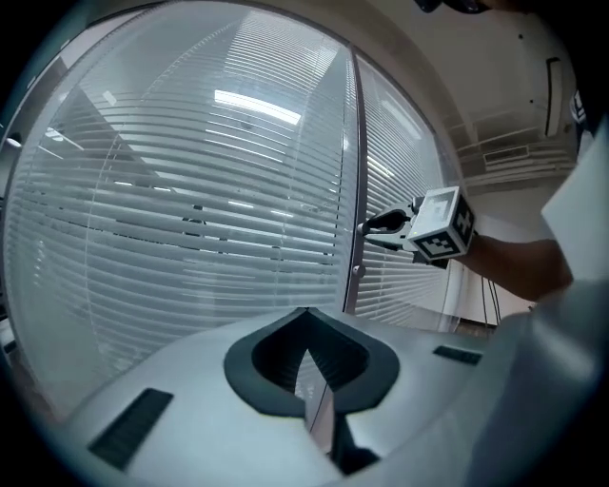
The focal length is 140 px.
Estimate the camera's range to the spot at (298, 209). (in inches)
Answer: 10.7 in
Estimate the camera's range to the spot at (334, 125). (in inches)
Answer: 12.1 in
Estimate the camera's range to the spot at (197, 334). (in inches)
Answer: 7.3 in
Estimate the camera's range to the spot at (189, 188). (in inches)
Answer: 7.4 in
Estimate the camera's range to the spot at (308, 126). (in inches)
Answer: 10.9 in
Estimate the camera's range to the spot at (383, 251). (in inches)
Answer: 15.1 in
